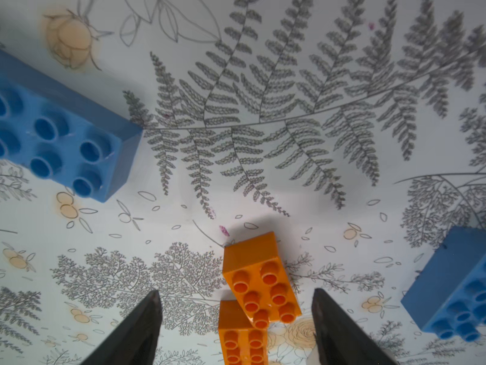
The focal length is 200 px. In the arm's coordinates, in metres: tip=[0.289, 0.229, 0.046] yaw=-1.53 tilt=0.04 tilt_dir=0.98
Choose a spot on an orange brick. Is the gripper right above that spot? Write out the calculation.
Orange brick: pixel (254, 272)
Spot straight below the gripper: (236, 273)
Offset right in the picture ≈ 0.010 m
Offset up in the picture ≈ 0.001 m
Picture right, in the arm's axes = (cos(yaw), sin(yaw)) = (cos(-1.53), sin(-1.53)) = (0.041, -0.999)
Picture up, in the arm's axes = (-sin(yaw), cos(yaw)) = (0.999, 0.041)
Move = offset right · picture right + offset up · picture up = 0.010 · (0.041, -0.999) + 0.001 · (0.999, 0.041) = (0.001, -0.010) m
Target = tip + move = (0.289, 0.229) + (0.001, -0.010) = (0.290, 0.219) m
Distance to move = √(0.001² + (-0.010)²) = 0.010 m
Lined up (within 0.02 m)? 0.010 < 0.02, so yes
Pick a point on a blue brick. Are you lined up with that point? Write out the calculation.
Blue brick: pixel (7, 108)
Spot straight below the gripper: (236, 273)
Offset right in the picture ≈ -0.078 m
Offset up in the picture ≈ 0.077 m
Picture right, in the arm's axes = (cos(yaw), sin(yaw)) = (cos(-1.53), sin(-1.53)) = (0.041, -0.999)
Picture up, in the arm's axes = (-sin(yaw), cos(yaw)) = (0.999, 0.041)
Move = offset right · picture right + offset up · picture up = -0.078 · (0.041, -0.999) + 0.077 · (0.999, 0.041) = (0.074, 0.081) m
Target = tip + move = (0.289, 0.229) + (0.074, 0.081) = (0.363, 0.310) m
Distance to move = √(0.074² + 0.081²) = 0.110 m
Lined up (within 0.02 m)? 0.110 ≥ 0.02, so no
